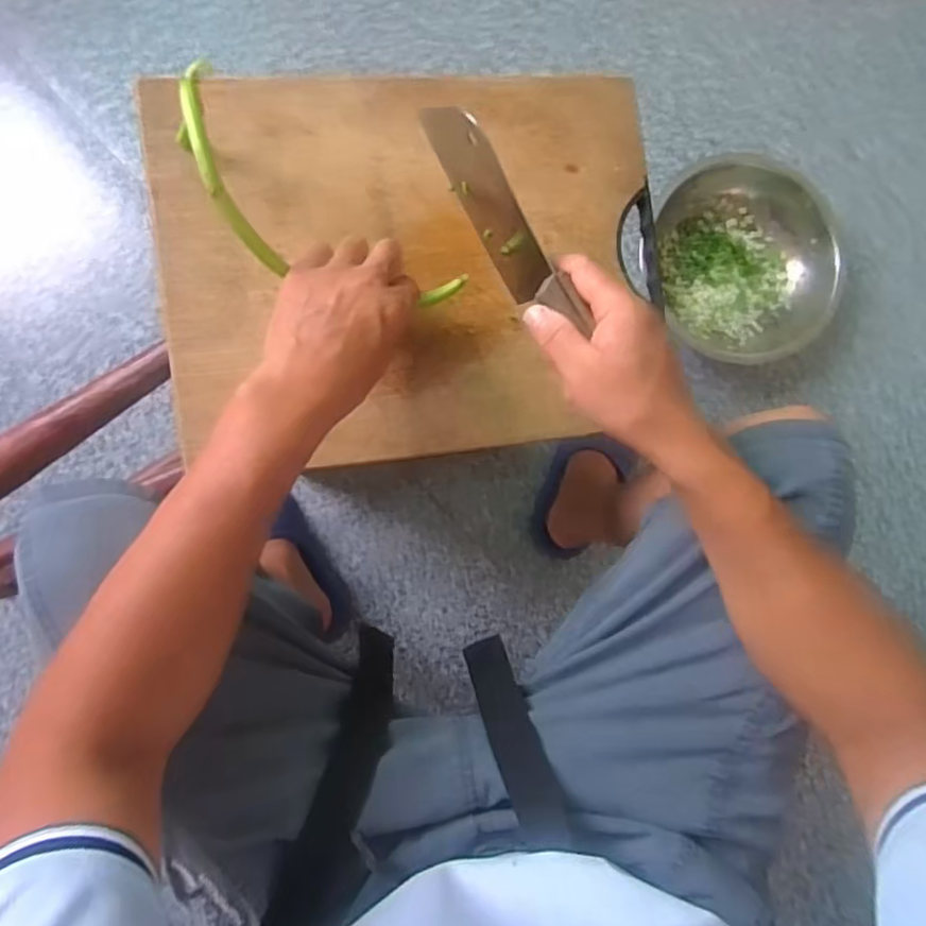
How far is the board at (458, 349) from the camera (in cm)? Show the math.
Endpoints: (144, 174), (645, 174)
Physical size ≈ 39.2 cm
Size in pixels = 645 − 144 = 501 px
Focal length ≈ 670 px
Depth = focal length × physical size / size in pixels = 670 × 39.2 / 501 = 52.4 cm
